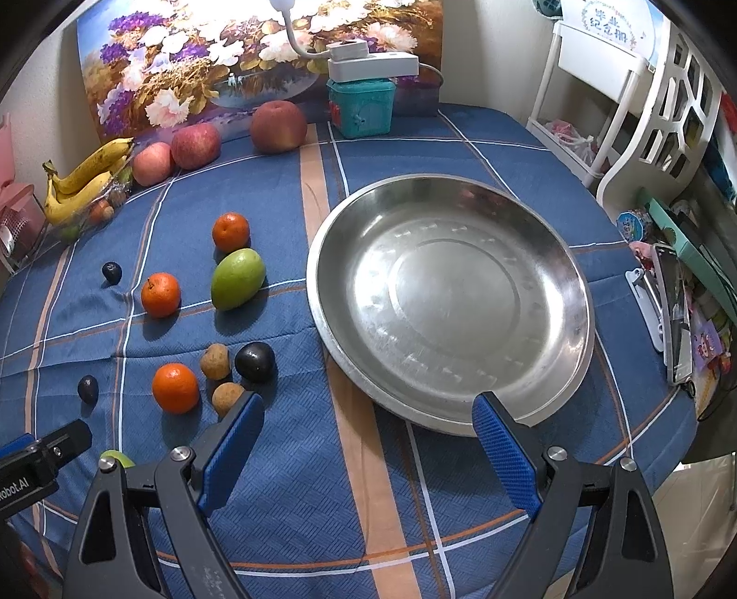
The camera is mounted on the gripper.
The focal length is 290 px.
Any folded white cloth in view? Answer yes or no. no
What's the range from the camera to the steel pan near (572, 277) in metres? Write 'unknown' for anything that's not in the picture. 0.21m
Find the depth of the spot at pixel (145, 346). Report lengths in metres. 0.19m
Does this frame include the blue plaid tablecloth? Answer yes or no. yes
